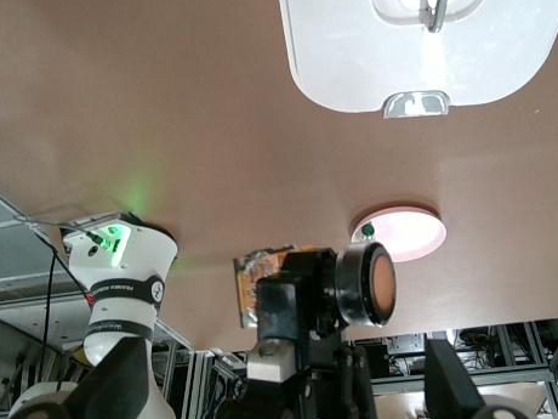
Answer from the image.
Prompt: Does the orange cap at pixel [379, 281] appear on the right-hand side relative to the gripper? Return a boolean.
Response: true

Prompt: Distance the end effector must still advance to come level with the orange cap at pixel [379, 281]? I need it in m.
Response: 0.121 m

